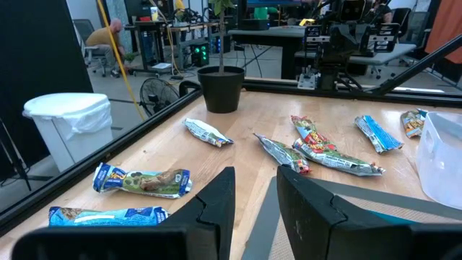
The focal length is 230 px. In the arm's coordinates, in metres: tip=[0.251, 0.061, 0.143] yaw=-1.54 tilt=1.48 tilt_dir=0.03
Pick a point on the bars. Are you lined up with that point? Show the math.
Bars: pixel (141, 180)
Where the gripper would land if lowered straight down: below the image
Error right in the image ≈ -0.136 m
Error up in the image ≈ 0.169 m
Image right, in the arm's axes = (cos(yaw), sin(yaw)) = (cos(-1.54), sin(-1.54)) = (0.031, -1.000)
Image up, in the arm's axes = (-sin(yaw), cos(yaw)) = (1.000, 0.031)
Move = error right × image right + error up × image up = -0.136 × (0.031, -1.000) + 0.169 × (1.000, 0.031) = (0.165, 0.141) m
Target = tip + move = (0.251, 0.061) + (0.165, 0.141) = (0.416, 0.202) m
Length of the move = √(0.165² + 0.141²) = 0.217 m
Lined up (within 0.02 m)? 0.217 ≥ 0.02, so no
